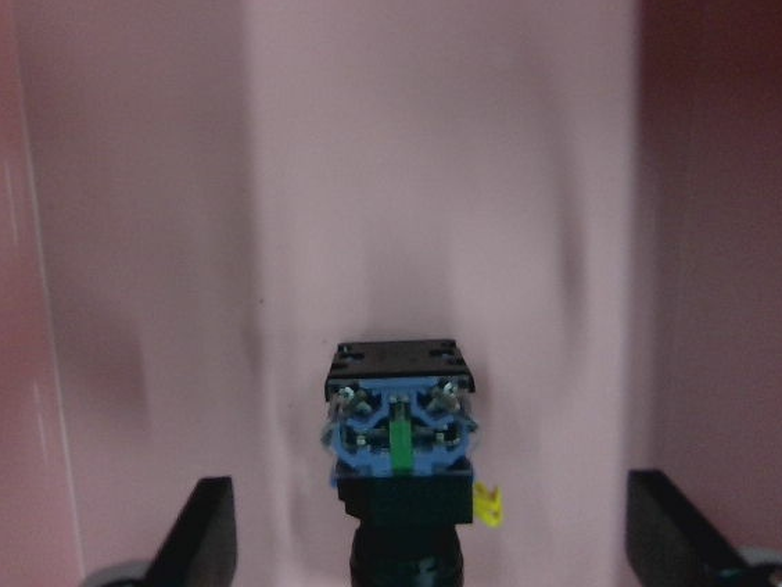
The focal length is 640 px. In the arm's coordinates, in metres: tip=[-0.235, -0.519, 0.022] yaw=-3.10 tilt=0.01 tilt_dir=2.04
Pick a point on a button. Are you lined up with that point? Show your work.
Button: pixel (437, 532)
Going straight down, the gripper lands at: (426, 488)
Gap right in the image ≈ 0.002 m
Gap up in the image ≈ -0.009 m
Image right, in the arm's axes = (cos(yaw), sin(yaw)) = (cos(-3.10), sin(-3.10)) = (-0.999, -0.042)
Image up, in the arm's axes = (-sin(yaw), cos(yaw)) = (0.042, -0.999)
Move = gap right × image right + gap up × image up = 0.002 × (-0.999, -0.042) + (-0.009) × (0.042, -0.999) = (-0.002, 0.009) m
Target = tip + move = (-0.235, -0.519) + (-0.002, 0.009) = (-0.237, -0.510) m
Length of the move = √((-0.002)² + 0.009²) = 0.009 m
Lined up (within 0.02 m)? 0.009 < 0.02, so yes
